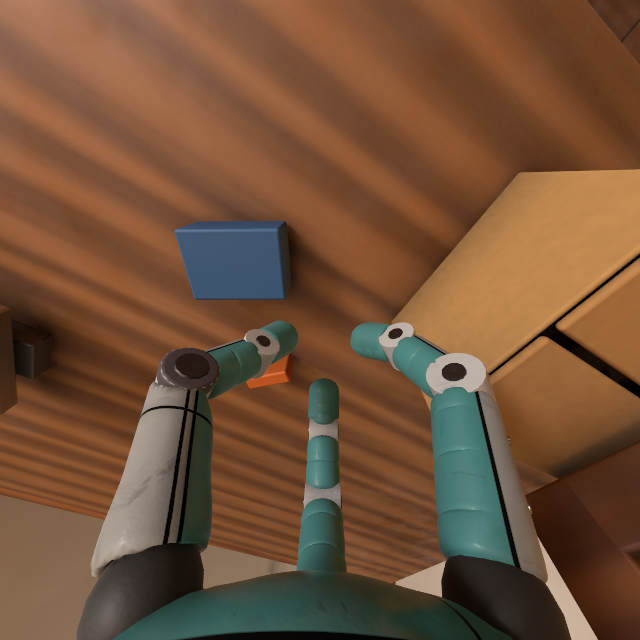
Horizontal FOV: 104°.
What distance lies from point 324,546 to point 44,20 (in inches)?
10.21

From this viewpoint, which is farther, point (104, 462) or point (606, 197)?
point (104, 462)

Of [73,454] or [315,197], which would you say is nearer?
[315,197]

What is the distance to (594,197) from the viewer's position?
0.098m

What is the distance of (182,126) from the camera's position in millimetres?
138

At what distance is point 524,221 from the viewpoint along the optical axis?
4.86 inches

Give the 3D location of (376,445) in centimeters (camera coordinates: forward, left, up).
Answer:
(27.9, -6.4, -14.3)

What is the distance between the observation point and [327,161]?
14.4 centimetres

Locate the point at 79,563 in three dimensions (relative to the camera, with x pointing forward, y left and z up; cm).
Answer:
(103.5, 101.4, -102.7)

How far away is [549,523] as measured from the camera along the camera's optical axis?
12.1 centimetres

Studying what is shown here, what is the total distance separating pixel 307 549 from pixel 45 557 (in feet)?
5.595

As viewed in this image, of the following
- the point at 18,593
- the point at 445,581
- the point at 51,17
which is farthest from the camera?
the point at 18,593

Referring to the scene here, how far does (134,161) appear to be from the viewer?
0.147m

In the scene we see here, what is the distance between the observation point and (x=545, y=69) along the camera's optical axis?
0.122 metres

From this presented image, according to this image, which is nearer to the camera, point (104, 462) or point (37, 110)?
point (37, 110)

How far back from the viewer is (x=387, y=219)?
0.159m

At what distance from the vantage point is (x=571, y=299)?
88 mm

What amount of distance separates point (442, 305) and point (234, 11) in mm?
181

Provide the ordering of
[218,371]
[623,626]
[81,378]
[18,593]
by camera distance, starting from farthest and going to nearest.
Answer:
[18,593]
[81,378]
[623,626]
[218,371]

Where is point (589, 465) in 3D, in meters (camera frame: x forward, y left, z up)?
(0.118, -0.130, -0.070)

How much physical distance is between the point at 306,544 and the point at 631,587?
0.417ft

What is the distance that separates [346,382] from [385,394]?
0.136ft
